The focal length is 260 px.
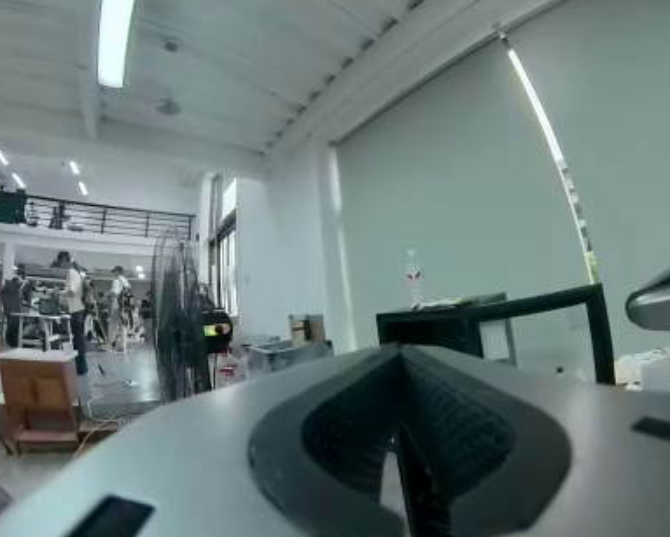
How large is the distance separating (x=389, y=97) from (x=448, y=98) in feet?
1.790

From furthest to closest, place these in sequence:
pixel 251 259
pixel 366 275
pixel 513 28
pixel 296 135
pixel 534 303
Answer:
pixel 251 259
pixel 296 135
pixel 366 275
pixel 513 28
pixel 534 303

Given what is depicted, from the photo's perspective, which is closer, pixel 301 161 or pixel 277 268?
pixel 301 161

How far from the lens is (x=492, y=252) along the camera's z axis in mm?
1330

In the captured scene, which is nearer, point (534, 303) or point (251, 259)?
point (534, 303)

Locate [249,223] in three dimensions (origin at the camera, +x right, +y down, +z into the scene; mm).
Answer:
(-1303, -651, 3977)

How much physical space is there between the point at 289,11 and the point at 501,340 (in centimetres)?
226.0

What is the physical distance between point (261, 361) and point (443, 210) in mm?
1735

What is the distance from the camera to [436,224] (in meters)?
1.627

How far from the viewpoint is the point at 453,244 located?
60.30 inches

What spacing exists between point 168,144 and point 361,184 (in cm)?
232.1

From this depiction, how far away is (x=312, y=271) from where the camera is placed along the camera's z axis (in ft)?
8.205

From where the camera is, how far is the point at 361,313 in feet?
7.495

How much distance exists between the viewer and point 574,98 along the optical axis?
813mm

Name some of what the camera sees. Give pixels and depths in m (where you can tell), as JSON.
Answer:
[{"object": "fridge", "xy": [485, 324], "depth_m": 0.676}, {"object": "small clear bottle", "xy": [413, 273]}]

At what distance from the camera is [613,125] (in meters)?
0.695

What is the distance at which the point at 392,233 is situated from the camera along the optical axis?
6.389ft

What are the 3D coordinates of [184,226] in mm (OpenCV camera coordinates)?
(-3757, -904, 6339)
